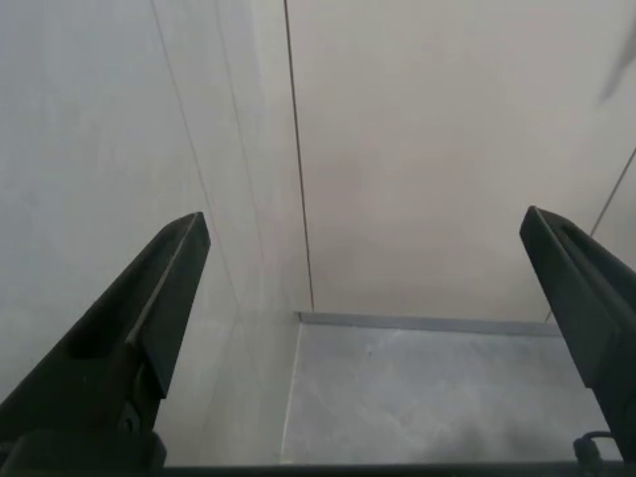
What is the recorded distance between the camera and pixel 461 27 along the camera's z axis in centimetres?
41.0

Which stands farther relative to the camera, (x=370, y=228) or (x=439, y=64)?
(x=370, y=228)

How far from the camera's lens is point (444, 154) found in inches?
19.87

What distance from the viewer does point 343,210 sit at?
573mm

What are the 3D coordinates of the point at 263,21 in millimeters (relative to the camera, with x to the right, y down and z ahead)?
(-56, -220, 439)

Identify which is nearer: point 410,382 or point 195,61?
point 195,61

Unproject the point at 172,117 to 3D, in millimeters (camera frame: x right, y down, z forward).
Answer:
(-91, -77, 276)

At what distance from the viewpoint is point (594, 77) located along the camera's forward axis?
0.43m

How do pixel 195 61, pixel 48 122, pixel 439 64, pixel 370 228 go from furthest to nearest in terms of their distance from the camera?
pixel 370 228 → pixel 439 64 → pixel 195 61 → pixel 48 122

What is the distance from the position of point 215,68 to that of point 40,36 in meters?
0.18

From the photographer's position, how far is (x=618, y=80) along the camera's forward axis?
0.43m

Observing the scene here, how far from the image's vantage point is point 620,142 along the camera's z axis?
478 millimetres

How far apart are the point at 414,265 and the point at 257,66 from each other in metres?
0.35

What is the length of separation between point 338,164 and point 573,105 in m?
0.27

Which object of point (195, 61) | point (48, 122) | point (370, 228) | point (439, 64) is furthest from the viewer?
point (370, 228)

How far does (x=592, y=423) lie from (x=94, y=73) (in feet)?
2.73

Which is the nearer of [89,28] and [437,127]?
[89,28]

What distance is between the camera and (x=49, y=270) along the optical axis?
18.1 cm

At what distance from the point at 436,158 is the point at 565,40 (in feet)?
0.56

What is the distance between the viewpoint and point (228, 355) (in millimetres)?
407

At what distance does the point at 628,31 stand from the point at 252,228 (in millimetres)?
418

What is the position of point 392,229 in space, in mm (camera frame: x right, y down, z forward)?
(103, -12, 591)

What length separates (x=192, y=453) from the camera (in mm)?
334
